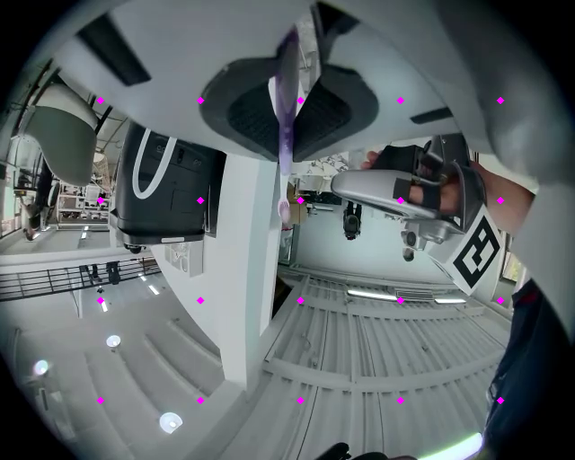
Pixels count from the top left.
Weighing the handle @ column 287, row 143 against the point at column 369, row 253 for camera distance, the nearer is the handle @ column 287, row 143.
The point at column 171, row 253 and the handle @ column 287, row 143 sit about 116.0 in from each other.
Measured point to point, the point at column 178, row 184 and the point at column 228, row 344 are 42.8 in apart.
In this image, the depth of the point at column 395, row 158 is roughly 4.6 in.
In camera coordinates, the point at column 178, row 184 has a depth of 24.2 in.
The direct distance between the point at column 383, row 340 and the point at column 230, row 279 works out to 108.9 in.
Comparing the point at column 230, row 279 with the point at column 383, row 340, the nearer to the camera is the point at column 230, row 279.
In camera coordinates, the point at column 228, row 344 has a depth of 29.6 in.
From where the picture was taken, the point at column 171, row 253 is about 81.7 in away.
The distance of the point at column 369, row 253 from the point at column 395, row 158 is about 171.2 in.
